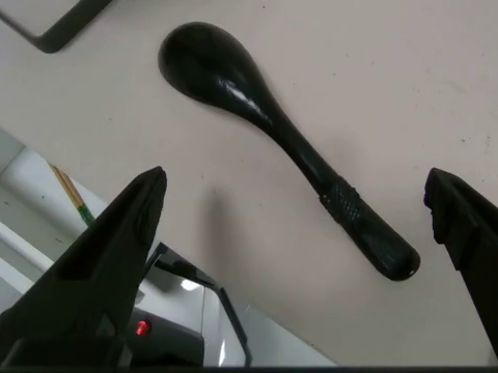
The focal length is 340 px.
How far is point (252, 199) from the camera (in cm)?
16.7
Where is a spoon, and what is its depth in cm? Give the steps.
Location: (286, 150)
Edges: (171, 33), (419, 255)
Span in pixels = sqrt((419 - 171)^2 + (255 - 33)^2) = 333 px
Physical span: about 16.1 cm
Distance = focal length * physical span / span in pixels = 340 * 16.1 / 333 = 16.4 cm
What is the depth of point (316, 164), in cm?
15.1
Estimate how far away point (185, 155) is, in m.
0.170
